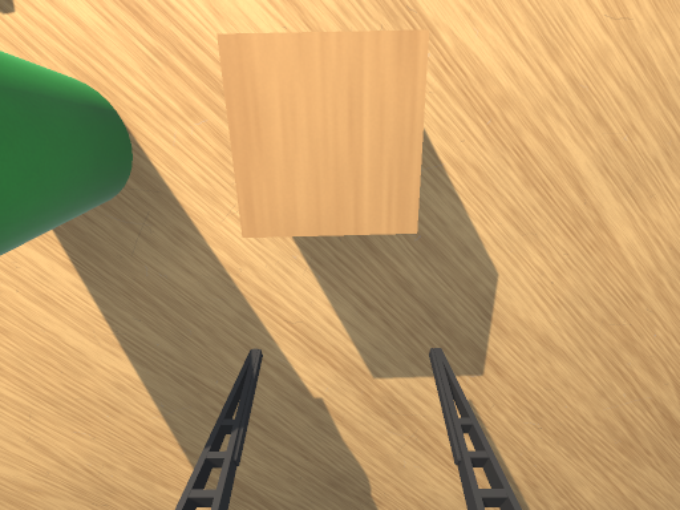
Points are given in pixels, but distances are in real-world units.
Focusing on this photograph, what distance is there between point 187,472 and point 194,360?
0.08 meters

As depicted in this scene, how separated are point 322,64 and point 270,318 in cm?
11.0

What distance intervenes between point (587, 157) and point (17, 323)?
0.26 metres

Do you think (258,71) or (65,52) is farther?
(65,52)

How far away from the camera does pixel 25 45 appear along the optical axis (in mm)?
117

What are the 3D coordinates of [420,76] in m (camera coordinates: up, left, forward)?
(0.042, -0.019, 0.079)

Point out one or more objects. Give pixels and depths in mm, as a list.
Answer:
- cube [326,130]: 83 mm

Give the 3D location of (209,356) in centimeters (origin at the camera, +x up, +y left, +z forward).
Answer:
(-4.9, 6.3, 16.2)

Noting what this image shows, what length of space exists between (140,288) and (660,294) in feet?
0.78

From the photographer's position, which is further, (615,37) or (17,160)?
(615,37)

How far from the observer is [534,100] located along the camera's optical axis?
0.413 ft

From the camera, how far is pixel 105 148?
0.364 ft

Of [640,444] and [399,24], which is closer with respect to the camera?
[399,24]

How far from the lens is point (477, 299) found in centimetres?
15.4

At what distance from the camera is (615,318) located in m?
0.16

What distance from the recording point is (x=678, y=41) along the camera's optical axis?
12.0cm

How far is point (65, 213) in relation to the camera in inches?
3.97

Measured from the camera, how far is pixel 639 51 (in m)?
0.12
